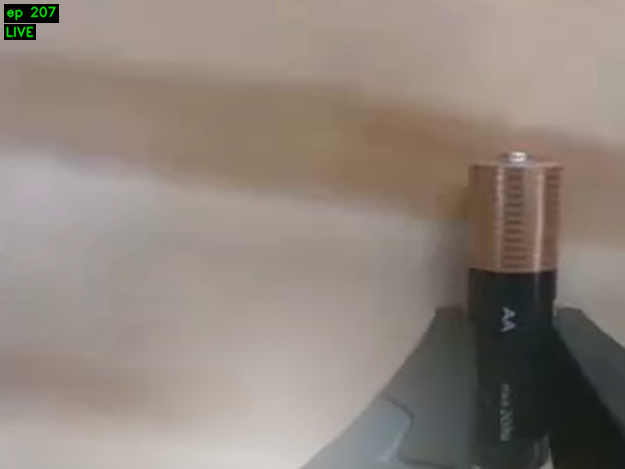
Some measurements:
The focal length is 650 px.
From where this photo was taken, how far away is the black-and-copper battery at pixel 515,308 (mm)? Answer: 95 mm
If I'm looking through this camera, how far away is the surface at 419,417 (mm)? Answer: 68 mm
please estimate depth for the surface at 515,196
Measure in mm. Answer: 93 mm
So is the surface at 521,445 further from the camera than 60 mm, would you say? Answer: Yes
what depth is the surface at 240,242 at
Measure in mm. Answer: 112 mm
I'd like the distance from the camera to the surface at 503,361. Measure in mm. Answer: 96 mm
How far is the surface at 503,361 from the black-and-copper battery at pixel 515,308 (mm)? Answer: 8 mm
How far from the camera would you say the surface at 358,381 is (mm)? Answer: 113 mm
